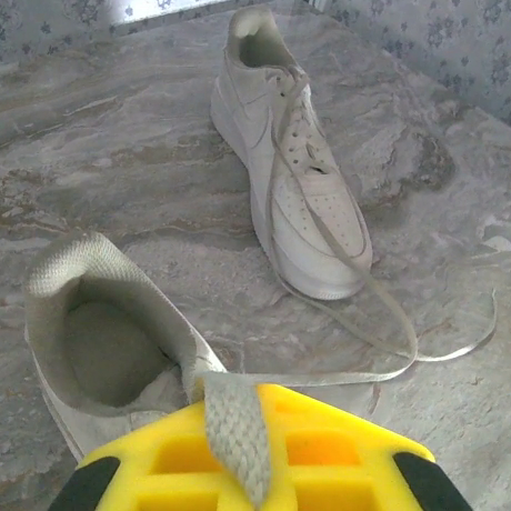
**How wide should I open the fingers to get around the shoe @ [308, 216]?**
Close to 7.6 cm.

